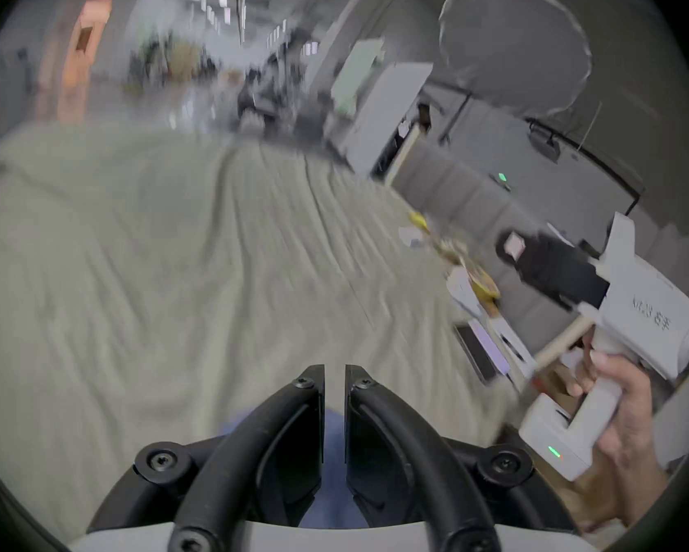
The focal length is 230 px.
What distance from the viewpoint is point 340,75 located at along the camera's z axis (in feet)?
10.626

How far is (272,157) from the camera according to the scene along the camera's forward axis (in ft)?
2.752

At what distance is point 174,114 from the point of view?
2361mm

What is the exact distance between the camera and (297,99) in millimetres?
3138

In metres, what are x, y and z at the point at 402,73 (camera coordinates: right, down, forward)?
(0.810, -2.675, 2.259)

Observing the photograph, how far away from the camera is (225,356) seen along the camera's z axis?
245 millimetres

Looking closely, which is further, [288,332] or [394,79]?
[394,79]

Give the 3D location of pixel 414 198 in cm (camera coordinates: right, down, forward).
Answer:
(35.5, -38.8, 109.9)

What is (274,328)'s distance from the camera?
0.313 meters

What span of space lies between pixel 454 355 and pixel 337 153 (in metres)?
3.862

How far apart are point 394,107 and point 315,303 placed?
298.1cm

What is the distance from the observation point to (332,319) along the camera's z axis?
14.95 inches

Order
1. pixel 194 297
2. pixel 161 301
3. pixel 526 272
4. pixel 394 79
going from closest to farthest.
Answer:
pixel 526 272 → pixel 161 301 → pixel 194 297 → pixel 394 79

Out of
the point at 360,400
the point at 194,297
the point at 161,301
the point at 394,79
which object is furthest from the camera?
the point at 394,79

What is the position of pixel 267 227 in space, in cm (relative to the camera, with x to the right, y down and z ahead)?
(-16.4, -10.3, 47.4)

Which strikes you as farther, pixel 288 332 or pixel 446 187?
pixel 446 187

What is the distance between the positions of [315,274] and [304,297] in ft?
0.230

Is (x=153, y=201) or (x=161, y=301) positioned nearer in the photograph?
(x=161, y=301)

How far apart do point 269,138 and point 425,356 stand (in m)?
3.763

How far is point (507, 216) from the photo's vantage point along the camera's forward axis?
0.736 m

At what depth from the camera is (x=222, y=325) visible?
0.892 feet

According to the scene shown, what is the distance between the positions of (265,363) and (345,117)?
394.2 cm

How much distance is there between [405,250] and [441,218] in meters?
0.377
